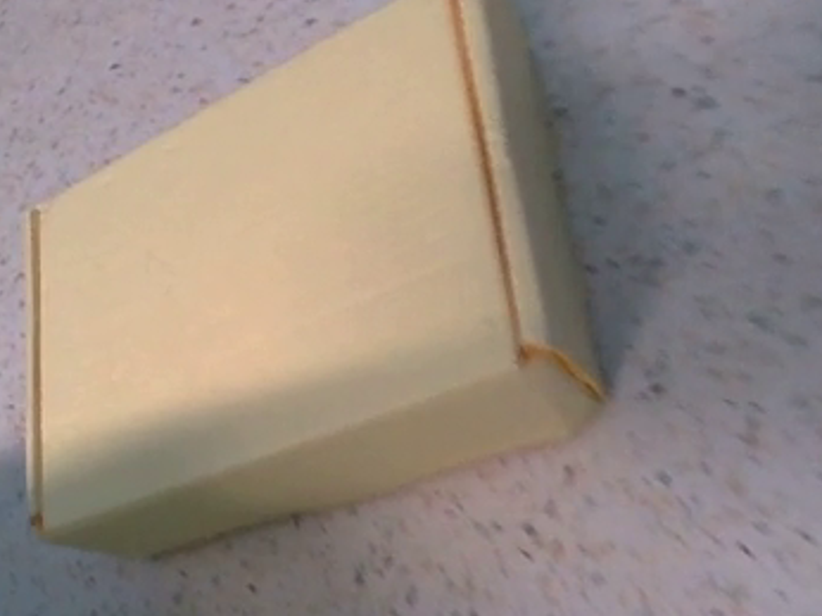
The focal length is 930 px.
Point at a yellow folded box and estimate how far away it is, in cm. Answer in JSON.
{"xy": [281, 341], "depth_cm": 21.6}
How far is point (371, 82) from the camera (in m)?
0.218
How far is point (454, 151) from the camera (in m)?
0.200
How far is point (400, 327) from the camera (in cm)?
19.9
